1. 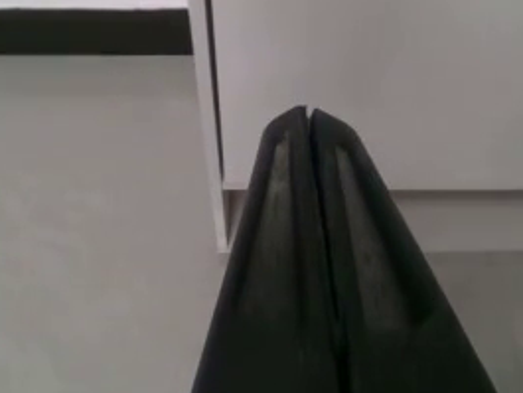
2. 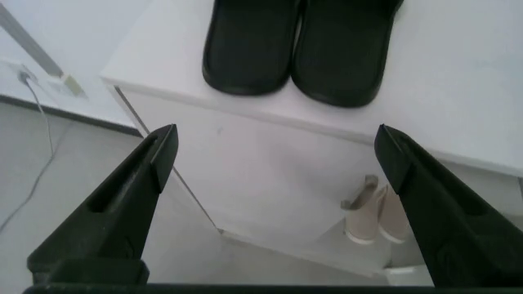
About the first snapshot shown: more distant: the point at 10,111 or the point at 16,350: The point at 10,111
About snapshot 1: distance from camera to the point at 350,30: 31 centimetres
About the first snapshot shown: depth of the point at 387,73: 34 centimetres
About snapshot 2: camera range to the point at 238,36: 24 centimetres
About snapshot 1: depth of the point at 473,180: 43 centimetres
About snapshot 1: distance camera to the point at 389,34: 31 centimetres
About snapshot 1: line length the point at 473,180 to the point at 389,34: 16 centimetres
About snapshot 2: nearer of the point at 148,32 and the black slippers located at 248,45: The black slippers located at 248,45
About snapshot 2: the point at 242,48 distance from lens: 24 centimetres
